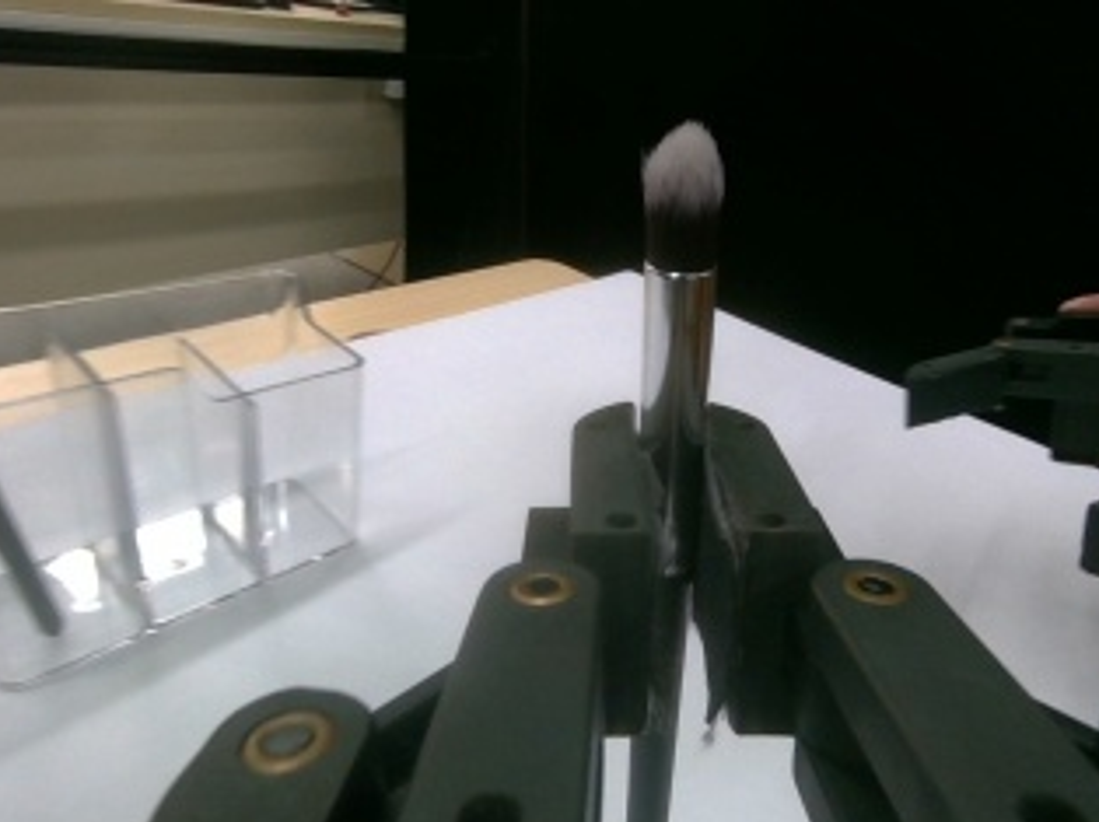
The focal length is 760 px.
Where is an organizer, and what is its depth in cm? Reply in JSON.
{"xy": [166, 435], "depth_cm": 22.9}
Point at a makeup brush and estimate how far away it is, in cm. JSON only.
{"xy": [680, 169], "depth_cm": 7.8}
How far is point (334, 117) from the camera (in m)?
1.576
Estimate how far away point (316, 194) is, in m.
1.625
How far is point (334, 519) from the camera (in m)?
0.299
